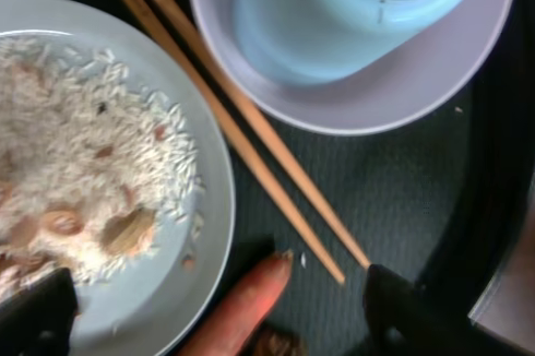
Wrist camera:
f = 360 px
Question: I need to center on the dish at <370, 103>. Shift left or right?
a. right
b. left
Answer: a.

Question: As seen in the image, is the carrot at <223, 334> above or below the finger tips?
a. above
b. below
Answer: b.

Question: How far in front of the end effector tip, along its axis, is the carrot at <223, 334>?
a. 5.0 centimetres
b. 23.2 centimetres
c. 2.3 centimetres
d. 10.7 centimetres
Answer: a.

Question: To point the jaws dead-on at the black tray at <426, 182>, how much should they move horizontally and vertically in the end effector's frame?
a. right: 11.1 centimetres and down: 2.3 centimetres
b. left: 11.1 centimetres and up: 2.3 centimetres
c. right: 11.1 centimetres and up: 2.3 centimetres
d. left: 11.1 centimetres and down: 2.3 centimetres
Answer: a.

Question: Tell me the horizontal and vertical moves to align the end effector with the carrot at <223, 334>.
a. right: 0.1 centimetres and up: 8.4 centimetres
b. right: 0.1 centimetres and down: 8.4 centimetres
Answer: b.

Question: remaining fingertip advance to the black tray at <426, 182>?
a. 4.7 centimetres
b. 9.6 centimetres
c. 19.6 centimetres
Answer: b.

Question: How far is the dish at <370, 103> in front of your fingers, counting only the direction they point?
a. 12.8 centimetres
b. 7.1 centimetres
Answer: b.

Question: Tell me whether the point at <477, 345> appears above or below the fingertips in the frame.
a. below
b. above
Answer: a.

